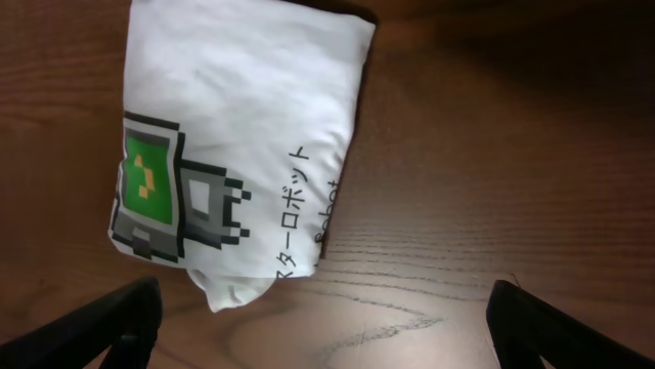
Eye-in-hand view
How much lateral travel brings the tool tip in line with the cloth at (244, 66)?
Left by 2.1 inches.

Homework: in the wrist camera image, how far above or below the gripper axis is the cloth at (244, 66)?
Up by 2.0 inches.

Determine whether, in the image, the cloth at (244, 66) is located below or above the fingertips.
Above.

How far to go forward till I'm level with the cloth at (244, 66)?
About 6.1 inches.

